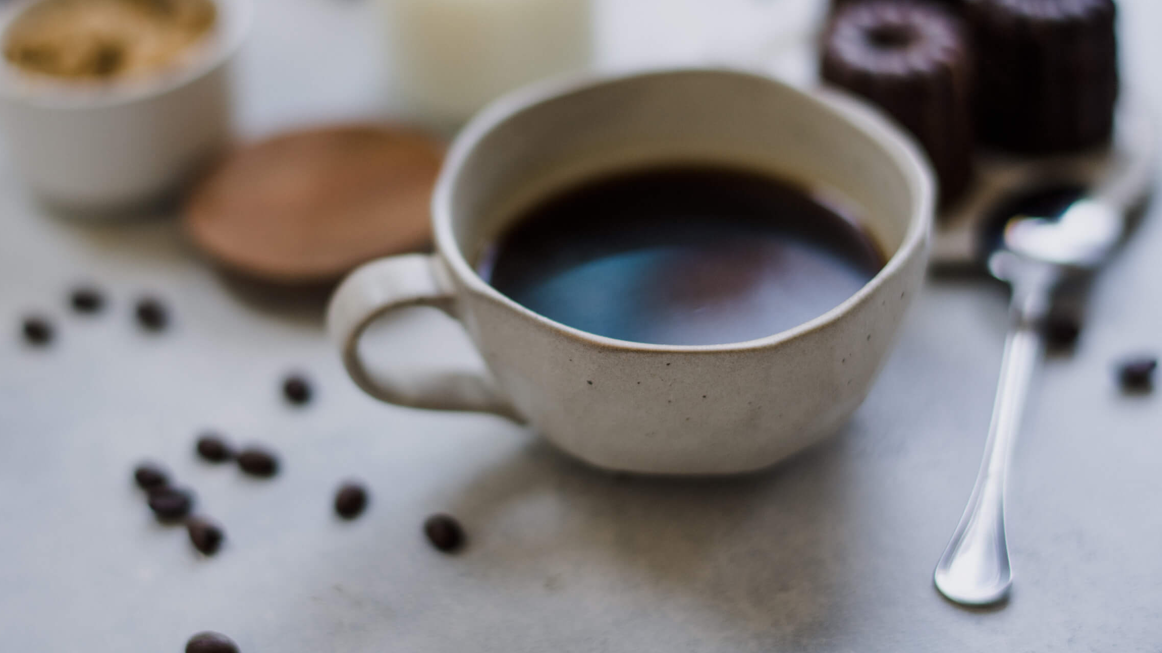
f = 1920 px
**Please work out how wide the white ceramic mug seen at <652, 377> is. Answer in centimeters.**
Close to 8.2 centimeters.

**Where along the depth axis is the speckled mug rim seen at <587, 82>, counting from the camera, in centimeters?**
Maybe 44.2 centimeters.

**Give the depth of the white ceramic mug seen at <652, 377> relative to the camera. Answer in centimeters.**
Roughly 37.5 centimeters from the viewpoint.

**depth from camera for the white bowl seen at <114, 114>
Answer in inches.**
Estimated at 19.3 inches.

